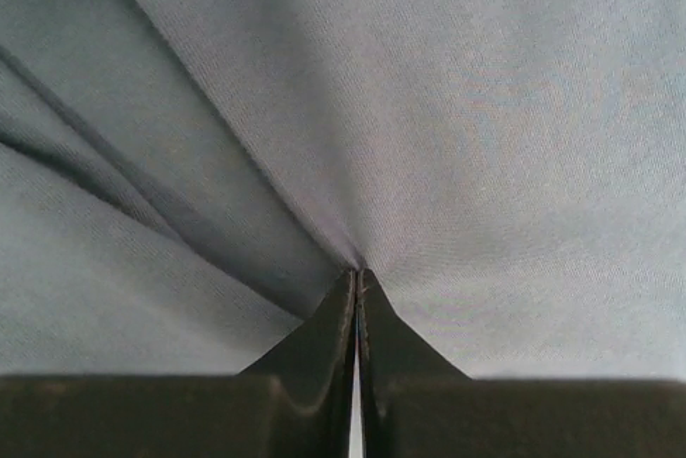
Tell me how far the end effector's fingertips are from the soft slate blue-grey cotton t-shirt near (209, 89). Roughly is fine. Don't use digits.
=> Six centimetres
